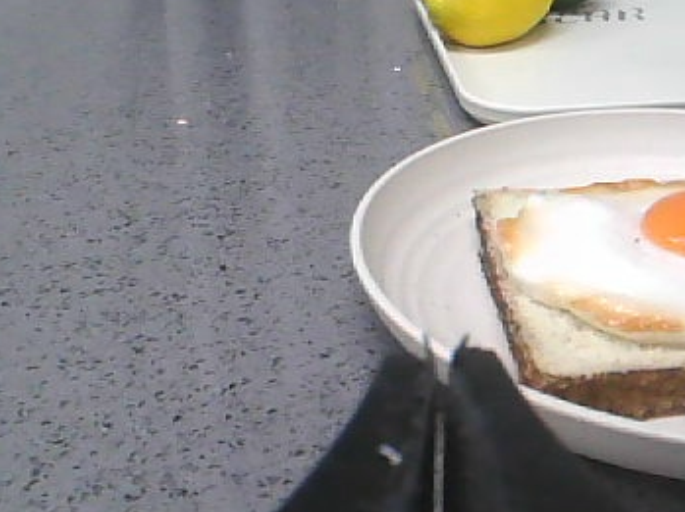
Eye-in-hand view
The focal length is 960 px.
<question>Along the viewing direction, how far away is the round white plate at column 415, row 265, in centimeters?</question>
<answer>29.8 centimeters.</answer>
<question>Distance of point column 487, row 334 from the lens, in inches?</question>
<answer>Point column 487, row 334 sits about 10.7 inches away.</answer>
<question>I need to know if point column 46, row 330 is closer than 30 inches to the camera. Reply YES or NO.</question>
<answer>YES</answer>
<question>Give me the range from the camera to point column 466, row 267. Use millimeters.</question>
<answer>Point column 466, row 267 sits about 304 millimeters away.</answer>
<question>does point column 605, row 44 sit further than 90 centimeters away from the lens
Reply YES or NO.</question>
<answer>NO</answer>
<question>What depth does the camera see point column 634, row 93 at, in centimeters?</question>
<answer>45.4 centimeters, roughly.</answer>
